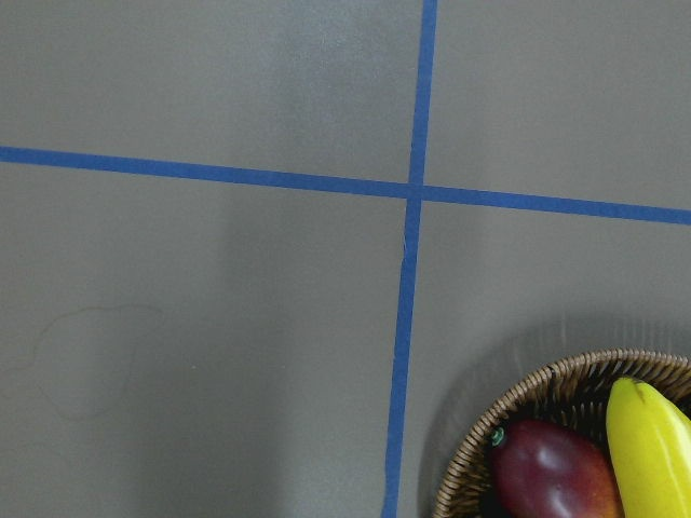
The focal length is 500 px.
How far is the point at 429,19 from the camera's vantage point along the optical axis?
13.42 inches

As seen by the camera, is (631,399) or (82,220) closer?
(631,399)

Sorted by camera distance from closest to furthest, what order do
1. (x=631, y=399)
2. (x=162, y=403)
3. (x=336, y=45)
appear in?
1. (x=631, y=399)
2. (x=162, y=403)
3. (x=336, y=45)

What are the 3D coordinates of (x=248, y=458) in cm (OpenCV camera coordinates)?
(-6.1, 12.7, 31.4)

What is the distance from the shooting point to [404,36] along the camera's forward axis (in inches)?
13.35

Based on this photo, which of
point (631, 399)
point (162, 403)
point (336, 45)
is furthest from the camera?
point (336, 45)

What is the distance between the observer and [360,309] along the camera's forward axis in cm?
32.5

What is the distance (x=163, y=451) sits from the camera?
312 mm

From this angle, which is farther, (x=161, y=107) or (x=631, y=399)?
(x=161, y=107)

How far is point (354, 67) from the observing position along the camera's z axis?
33.6 cm

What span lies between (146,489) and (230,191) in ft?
0.640

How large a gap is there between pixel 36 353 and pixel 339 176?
0.732 feet

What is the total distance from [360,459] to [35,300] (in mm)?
230

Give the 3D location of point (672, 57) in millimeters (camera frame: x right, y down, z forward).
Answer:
(228, -140, 347)

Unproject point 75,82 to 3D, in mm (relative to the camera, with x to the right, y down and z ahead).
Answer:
(-178, -115, 326)

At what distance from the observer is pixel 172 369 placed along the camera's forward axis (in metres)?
0.316

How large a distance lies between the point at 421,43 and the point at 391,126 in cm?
6.2

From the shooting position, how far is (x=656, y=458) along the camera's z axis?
0.251 meters

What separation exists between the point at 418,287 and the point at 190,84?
0.662 ft

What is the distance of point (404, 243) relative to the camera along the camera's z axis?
1.080ft

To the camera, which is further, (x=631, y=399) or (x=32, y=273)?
(x=32, y=273)

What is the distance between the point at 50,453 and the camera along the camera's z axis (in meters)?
0.309
